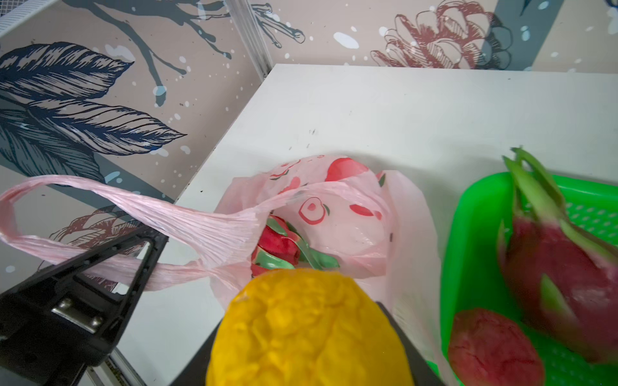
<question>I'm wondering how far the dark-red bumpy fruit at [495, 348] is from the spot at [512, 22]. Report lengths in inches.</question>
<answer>19.1 inches.</answer>
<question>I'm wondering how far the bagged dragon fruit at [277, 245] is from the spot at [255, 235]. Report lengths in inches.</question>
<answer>4.3 inches.</answer>
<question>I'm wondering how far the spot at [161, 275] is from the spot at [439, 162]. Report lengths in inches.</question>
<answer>15.9 inches.</answer>
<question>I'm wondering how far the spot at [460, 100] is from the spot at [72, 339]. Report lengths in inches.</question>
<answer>22.6 inches.</answer>
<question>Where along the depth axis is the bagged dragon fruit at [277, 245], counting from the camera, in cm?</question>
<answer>29.5 centimetres.</answer>
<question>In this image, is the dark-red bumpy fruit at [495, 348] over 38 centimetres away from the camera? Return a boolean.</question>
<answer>False</answer>
